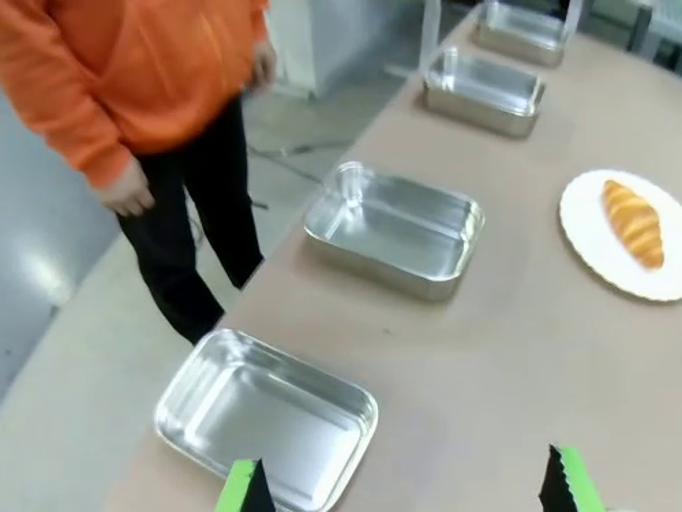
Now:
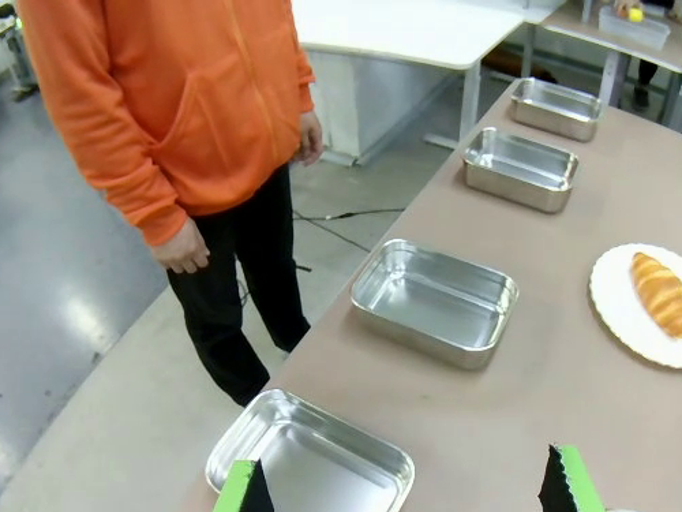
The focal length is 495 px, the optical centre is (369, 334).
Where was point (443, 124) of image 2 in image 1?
[403, 55]
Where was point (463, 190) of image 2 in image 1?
[423, 113]
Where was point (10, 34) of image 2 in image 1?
out of view
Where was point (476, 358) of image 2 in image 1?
[441, 288]
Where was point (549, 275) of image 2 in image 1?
[516, 201]
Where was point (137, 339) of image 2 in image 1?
[93, 287]
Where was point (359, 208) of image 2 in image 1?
[316, 140]
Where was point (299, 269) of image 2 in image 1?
[255, 206]
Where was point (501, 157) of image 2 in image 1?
[463, 80]
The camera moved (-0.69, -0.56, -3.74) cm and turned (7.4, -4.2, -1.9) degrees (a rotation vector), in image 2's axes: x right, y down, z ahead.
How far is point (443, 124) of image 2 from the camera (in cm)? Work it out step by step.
In image 1: (403, 55)
Lens distortion: too large to triangulate
Depth ≈ 254.5 cm
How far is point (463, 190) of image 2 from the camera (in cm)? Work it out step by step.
In image 1: (423, 113)
Lens distortion: too large to triangulate
Depth ≈ 77.9 cm
